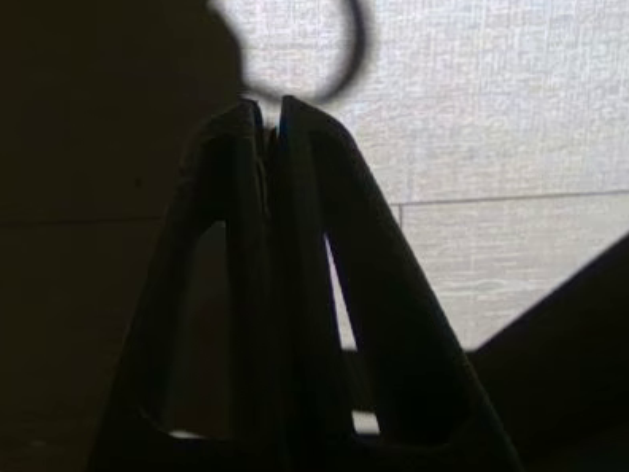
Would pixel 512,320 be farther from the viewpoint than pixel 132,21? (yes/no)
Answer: yes
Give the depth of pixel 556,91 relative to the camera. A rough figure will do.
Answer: about 468 millimeters
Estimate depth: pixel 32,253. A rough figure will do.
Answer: about 477 millimeters
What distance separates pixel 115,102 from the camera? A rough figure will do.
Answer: about 449 millimeters
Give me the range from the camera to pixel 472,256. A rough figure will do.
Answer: about 501 millimeters
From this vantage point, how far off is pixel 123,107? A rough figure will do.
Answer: about 450 millimeters
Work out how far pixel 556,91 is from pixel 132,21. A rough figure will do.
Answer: about 188 millimeters
